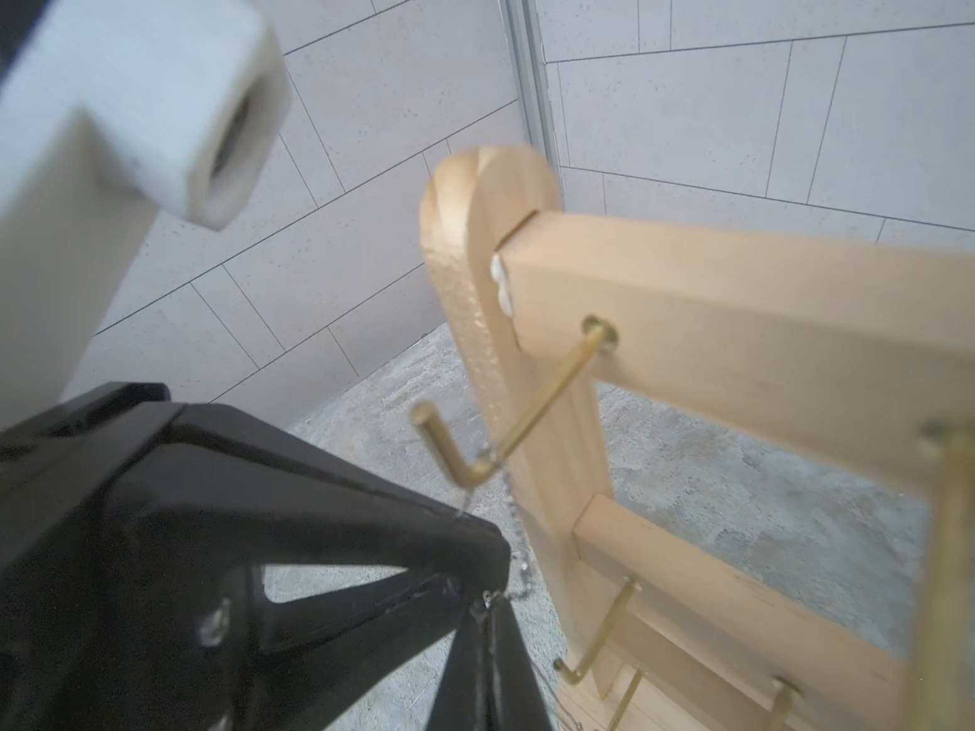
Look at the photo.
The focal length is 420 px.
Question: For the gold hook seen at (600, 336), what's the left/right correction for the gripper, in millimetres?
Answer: 18 to the right

